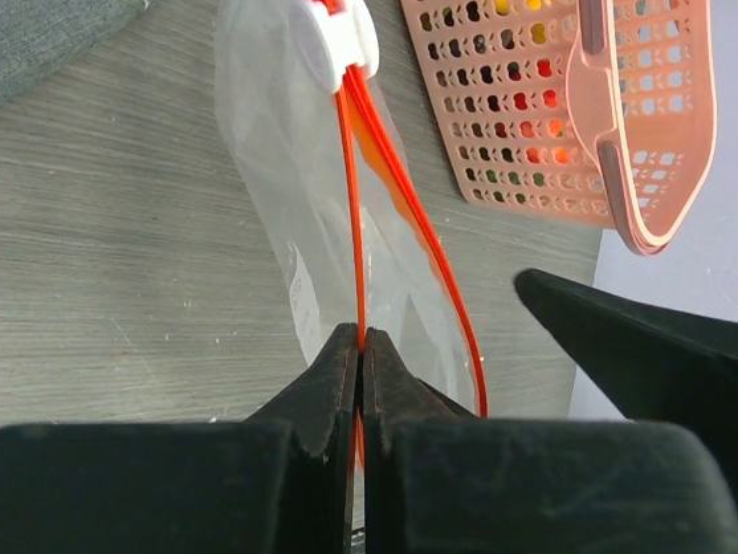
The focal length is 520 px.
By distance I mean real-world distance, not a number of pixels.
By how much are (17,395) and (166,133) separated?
161mm

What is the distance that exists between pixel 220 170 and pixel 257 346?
12.3cm

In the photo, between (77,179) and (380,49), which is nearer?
(77,179)

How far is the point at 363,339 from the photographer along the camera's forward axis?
13.2cm

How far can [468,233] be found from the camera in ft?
1.70

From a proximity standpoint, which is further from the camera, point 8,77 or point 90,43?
point 90,43

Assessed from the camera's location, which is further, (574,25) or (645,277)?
(645,277)

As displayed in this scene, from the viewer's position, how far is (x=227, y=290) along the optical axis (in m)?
0.34

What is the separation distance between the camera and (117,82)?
10.78 inches

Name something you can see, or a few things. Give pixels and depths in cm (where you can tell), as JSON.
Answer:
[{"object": "zipper", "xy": [355, 223]}, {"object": "grey cloth", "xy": [20, 24], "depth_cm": 23.0}, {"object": "white slider", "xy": [334, 35]}]

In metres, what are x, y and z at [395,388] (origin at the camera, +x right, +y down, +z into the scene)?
(0.005, 0.021, 0.097)

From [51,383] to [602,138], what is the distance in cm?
36.0

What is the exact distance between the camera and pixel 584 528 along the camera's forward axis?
30 millimetres

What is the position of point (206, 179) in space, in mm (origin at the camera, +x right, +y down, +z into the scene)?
(-100, -60, 317)

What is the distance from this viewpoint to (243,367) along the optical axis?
35.6 cm

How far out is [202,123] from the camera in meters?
0.31

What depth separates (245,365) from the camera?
0.36 meters

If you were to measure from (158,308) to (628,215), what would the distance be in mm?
317
